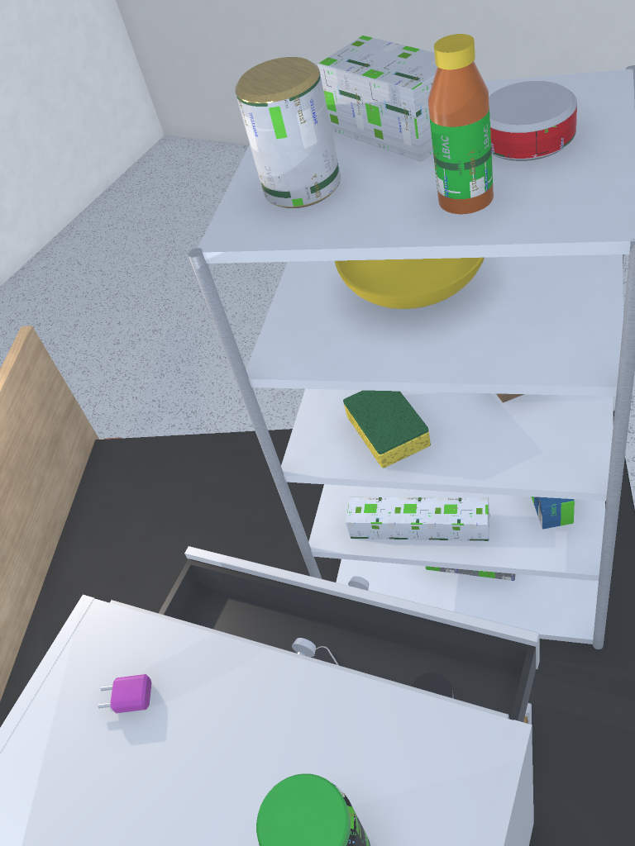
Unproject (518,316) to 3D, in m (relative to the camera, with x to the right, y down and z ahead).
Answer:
(0.204, -0.108, 0.847)

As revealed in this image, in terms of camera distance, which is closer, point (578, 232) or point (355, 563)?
point (578, 232)

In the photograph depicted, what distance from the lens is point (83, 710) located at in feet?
2.887

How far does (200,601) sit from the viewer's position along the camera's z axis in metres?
1.156

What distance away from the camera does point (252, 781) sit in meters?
0.794

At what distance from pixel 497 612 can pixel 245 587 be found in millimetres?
354

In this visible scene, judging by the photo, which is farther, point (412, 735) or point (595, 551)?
point (595, 551)

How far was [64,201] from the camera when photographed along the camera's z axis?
3.761 meters

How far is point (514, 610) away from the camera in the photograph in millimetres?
1162

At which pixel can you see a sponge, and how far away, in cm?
[387, 425], 95.9 cm

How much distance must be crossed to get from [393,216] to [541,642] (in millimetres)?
676

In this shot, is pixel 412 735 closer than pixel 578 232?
No

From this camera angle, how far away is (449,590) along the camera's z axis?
120.3cm

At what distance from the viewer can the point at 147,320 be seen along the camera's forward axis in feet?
10.527

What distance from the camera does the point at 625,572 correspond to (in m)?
1.182

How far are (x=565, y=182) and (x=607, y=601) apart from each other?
55.0 centimetres

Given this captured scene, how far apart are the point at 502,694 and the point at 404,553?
8.05 inches

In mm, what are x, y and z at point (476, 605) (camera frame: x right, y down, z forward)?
(226, 258, 1179)
